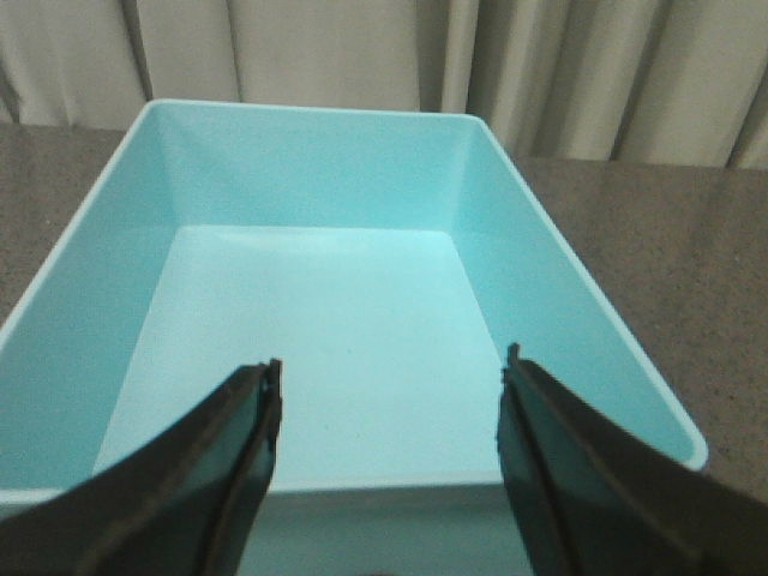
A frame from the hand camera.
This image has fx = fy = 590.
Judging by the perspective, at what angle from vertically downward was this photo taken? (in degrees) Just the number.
54
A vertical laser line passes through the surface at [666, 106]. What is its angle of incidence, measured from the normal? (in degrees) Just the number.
89
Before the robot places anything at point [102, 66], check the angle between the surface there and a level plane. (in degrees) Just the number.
83
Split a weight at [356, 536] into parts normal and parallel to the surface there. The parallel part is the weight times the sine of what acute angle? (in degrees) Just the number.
83
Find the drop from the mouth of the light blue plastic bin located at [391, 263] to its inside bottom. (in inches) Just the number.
4
